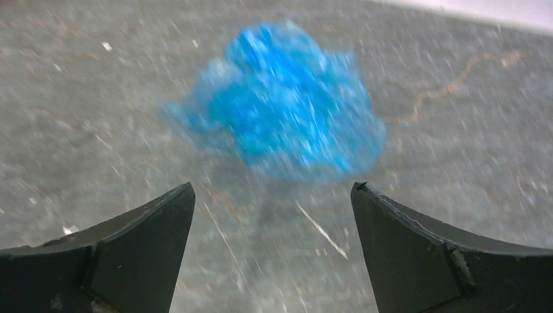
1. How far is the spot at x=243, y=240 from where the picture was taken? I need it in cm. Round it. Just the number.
26
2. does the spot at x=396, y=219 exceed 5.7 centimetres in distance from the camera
Yes.
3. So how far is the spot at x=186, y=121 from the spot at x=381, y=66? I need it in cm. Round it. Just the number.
24
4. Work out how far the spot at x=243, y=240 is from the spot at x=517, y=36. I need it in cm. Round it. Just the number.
45
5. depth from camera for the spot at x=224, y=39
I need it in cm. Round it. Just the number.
33
